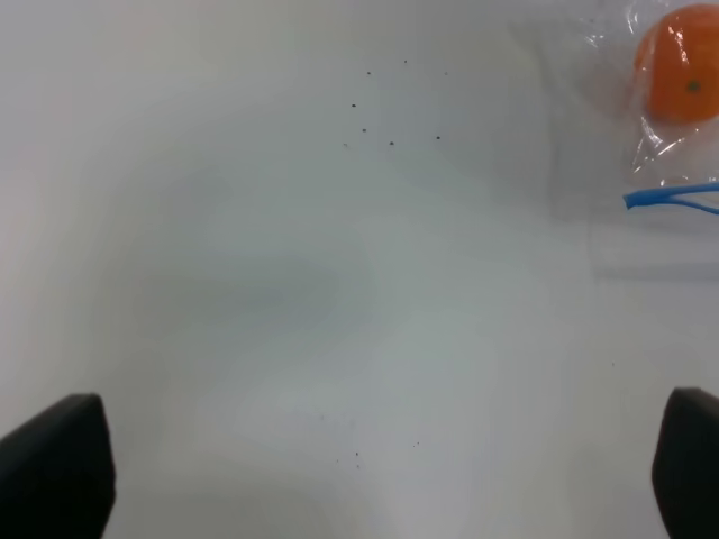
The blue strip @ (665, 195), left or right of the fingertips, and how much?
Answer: 205 millimeters to the right.
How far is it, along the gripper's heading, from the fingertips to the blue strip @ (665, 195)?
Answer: Around 353 millimeters.
